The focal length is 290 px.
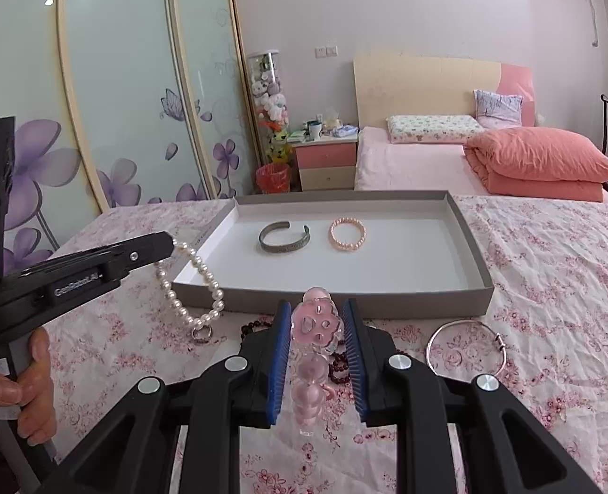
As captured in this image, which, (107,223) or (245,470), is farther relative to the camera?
(107,223)

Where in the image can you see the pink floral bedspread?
(577, 305)

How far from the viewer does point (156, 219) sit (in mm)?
517

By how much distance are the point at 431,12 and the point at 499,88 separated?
0.782 m

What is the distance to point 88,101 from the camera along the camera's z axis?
2.643 ft

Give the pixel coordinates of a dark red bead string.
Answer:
(342, 364)

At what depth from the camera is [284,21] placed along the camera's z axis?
1.761m

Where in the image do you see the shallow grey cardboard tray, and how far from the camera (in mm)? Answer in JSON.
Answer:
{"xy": [479, 258], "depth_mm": 246}

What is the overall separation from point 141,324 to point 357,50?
224.9cm

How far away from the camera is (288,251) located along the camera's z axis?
0.356m

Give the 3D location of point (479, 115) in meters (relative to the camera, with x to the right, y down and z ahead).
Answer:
(1.278, -0.960, 1.690)

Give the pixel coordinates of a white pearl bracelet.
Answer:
(190, 286)

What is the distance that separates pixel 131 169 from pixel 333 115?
5.083ft

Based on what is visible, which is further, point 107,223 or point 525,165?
point 525,165

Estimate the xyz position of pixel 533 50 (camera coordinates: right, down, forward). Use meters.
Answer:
(1.826, -1.567, 1.356)

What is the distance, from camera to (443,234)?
1.101ft

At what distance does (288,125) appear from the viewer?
2226mm

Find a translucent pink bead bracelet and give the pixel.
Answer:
(313, 329)

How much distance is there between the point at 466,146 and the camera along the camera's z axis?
1.332 m

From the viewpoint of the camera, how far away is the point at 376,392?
0.064 m

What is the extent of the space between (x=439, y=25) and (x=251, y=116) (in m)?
1.699

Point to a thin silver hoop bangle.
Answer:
(467, 347)

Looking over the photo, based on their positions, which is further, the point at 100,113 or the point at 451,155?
the point at 451,155
